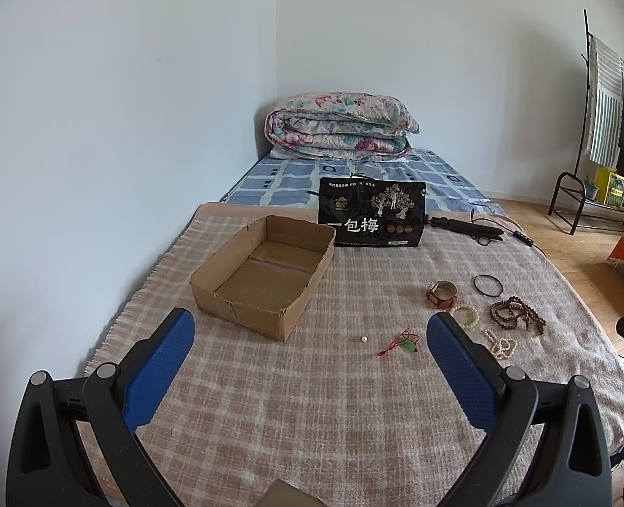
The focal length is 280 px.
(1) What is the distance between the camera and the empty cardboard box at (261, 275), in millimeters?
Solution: 518
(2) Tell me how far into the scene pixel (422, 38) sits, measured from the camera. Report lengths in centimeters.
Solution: 127.1
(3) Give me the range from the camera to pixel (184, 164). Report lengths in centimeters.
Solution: 63.6
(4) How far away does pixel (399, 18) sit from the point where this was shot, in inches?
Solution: 47.8
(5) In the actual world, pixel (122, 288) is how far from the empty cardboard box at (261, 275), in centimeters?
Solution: 27.5
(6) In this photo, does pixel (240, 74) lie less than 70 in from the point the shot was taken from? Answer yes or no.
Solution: yes
